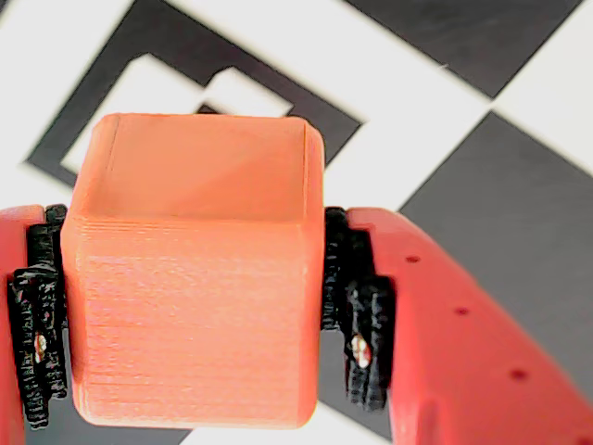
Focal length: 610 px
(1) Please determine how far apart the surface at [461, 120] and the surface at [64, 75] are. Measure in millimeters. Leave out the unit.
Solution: 52
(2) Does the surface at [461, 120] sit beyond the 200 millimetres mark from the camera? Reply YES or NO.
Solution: NO
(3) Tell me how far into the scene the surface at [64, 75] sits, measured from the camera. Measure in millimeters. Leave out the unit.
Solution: 76
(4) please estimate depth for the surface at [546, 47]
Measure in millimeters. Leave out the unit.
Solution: 76
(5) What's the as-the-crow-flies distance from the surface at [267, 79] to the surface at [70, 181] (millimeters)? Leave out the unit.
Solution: 31
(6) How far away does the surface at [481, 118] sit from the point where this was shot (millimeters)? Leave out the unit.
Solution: 80
